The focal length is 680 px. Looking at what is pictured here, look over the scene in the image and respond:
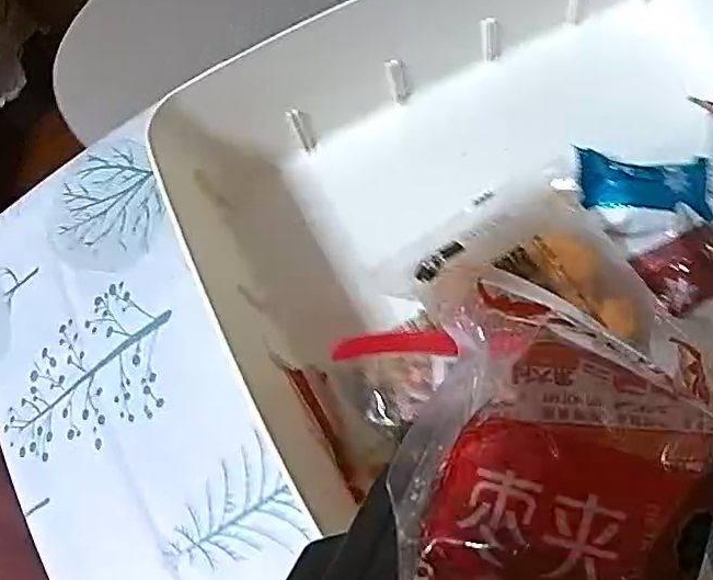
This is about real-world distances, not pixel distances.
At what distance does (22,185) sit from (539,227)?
131.7cm

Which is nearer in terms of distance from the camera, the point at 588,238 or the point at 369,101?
the point at 588,238

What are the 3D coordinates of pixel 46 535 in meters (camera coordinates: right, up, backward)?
(-0.186, -0.132, -0.341)

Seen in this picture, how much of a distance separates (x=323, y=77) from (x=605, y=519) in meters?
0.303

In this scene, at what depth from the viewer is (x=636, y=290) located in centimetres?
28.5

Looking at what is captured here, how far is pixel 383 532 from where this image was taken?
0.096 m

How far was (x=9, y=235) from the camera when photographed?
0.423m

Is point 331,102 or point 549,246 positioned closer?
point 549,246

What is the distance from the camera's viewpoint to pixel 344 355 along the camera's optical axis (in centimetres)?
27.2

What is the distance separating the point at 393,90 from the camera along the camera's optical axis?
376mm

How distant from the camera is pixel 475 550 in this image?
3.47 inches

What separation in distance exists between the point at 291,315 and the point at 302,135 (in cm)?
10.0

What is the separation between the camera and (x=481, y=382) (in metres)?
0.103

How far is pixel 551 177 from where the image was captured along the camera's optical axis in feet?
1.159

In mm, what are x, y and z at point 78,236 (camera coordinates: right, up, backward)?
(-181, 34, -407)

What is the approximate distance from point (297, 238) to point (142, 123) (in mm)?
153

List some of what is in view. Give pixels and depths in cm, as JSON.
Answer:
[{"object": "white bin", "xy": [231, 216], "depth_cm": 37.2}, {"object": "red snack bag", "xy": [571, 512], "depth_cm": 8.6}, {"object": "tablecloth", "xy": [122, 402], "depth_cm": 35.9}]
